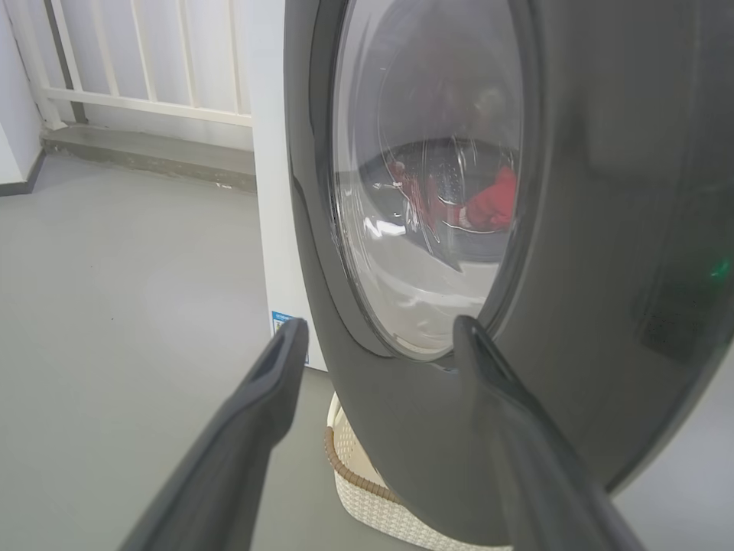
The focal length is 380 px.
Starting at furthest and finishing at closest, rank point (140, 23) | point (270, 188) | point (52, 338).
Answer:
point (140, 23) → point (52, 338) → point (270, 188)

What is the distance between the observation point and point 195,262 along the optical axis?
39.52 inches

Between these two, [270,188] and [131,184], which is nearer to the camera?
[270,188]

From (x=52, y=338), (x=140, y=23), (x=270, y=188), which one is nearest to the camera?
(x=270, y=188)

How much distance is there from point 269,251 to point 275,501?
0.359 meters

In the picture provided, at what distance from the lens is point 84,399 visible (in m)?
0.644

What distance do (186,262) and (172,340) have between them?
28.2cm

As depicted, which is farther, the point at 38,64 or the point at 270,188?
the point at 38,64

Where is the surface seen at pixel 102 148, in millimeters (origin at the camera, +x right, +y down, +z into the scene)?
(-947, -454, 1329)

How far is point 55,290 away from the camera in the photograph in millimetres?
881

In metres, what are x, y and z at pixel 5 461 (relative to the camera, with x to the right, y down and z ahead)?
(-0.534, 0.276, 0.542)

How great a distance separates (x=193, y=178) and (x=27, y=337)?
2.421ft

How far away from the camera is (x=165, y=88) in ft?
3.879

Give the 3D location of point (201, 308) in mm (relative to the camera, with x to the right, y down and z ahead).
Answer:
(-375, 76, 859)

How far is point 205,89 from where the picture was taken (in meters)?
1.153

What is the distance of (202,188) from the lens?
4.320 ft

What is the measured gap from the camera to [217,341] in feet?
2.569

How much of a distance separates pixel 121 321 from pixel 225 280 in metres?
0.235

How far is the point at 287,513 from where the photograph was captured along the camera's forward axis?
51.9 centimetres

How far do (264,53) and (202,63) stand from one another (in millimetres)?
886

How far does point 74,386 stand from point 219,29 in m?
0.973

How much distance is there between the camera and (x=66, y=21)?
1116mm

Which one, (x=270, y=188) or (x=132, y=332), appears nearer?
(x=270, y=188)
